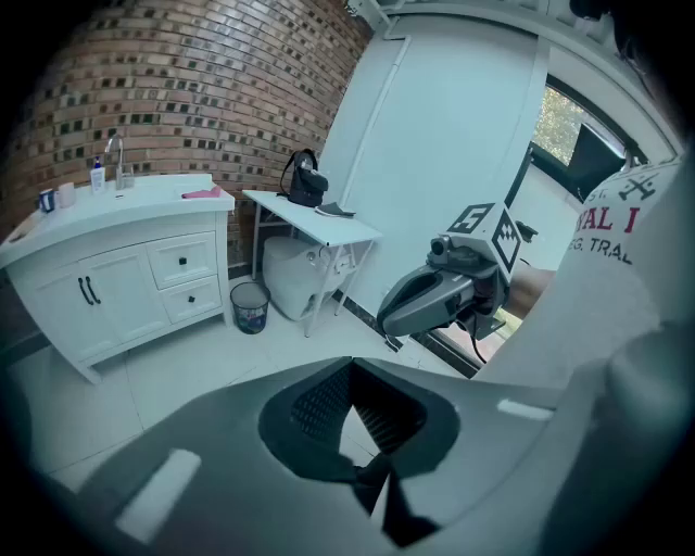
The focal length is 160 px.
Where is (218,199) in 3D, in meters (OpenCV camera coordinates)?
(-0.516, -0.300, 0.511)

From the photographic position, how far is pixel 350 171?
128.3 centimetres

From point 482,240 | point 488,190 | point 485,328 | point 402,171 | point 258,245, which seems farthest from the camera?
point 258,245

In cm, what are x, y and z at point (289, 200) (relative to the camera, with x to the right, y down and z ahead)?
(-41.9, -51.9, 104.2)

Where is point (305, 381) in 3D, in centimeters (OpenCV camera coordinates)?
(-2.0, 4.8, 6.5)

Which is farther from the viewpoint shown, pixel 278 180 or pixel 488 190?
pixel 278 180

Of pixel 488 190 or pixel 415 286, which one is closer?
pixel 415 286

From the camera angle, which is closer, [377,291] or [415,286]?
[415,286]

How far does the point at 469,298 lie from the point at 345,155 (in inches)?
62.22

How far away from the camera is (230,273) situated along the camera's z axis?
1199 millimetres

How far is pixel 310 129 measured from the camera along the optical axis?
1116mm

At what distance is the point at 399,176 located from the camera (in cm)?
109.5

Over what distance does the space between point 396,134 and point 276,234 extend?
1.29 metres

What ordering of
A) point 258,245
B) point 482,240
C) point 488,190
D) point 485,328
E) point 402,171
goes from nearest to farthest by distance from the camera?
1. point 482,240
2. point 485,328
3. point 488,190
4. point 402,171
5. point 258,245

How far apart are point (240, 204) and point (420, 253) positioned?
1368 millimetres

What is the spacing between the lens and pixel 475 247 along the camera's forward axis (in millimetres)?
150

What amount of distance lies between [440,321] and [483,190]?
3.919 ft

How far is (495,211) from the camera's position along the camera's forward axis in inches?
5.37

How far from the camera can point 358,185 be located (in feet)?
4.17

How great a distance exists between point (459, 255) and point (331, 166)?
5.225ft

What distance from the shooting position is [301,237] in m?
1.52

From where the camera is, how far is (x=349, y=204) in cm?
134.5

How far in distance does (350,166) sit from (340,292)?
3.667 ft
